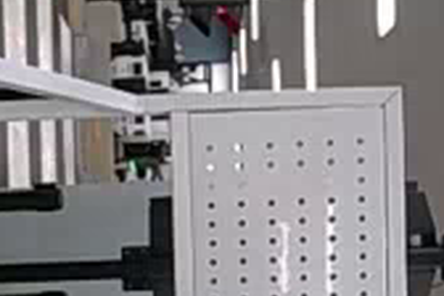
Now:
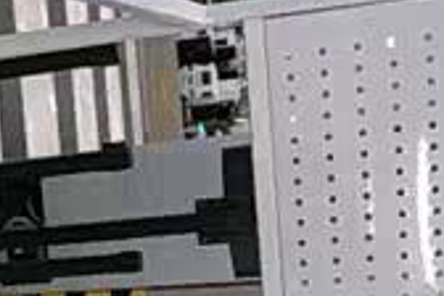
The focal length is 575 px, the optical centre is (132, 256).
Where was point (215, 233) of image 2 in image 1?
[139, 280]
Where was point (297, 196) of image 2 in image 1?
[212, 276]
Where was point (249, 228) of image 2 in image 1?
[172, 277]
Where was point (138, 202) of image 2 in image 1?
[66, 240]
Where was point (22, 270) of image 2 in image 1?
out of view
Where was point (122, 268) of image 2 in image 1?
out of view
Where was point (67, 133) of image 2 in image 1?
out of view
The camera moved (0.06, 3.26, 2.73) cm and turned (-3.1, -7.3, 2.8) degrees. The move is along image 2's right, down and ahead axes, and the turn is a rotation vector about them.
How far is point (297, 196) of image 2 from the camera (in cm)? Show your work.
In image 1: (212, 276)
Lens distortion: small
Corrected for the turn = (212, 276) rotated by (3.1, 7.3, -2.8) degrees = (289, 239)
Shift in y = 239 − 196 = 43 px
Pixels from centre = 239 − 256 = -17 px
Depth = (focal length × move down − pixels from centre × move ahead) ÷ shift = (575 × 3.26 − (-17) × 2.73) ÷ 43 = (1874.5 − (-46.41)) ÷ 43 = 1920.91 ÷ 43 = 44.7 cm
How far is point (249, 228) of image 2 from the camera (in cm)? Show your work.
In image 1: (172, 277)
Lens distortion: small
Corrected for the turn = (172, 277) rotated by (3.1, 7.3, -2.8) degrees = (247, 242)
Shift in y = 242 − 228 = 14 px
Pixels from centre = 242 − 256 = -14 px
Depth = (focal length × move down − pixels from centre × move ahead) ÷ shift = (575 × 3.26 − (-14) × 2.73) ÷ 14 = (1874.5 − (-38.22)) ÷ 14 = 1912.72 ÷ 14 = 136.6 cm
